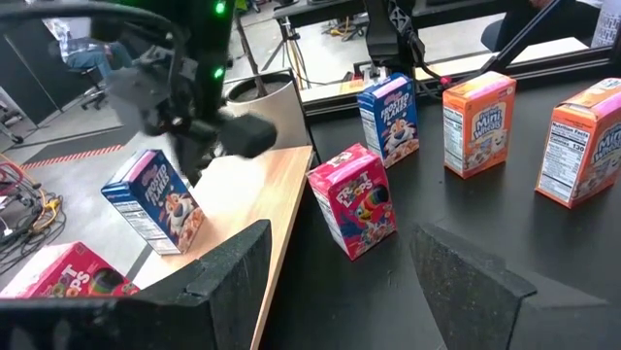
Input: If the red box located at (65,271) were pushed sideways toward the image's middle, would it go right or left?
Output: right
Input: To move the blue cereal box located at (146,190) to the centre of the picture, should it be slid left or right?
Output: right
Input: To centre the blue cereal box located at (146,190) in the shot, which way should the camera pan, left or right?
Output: left
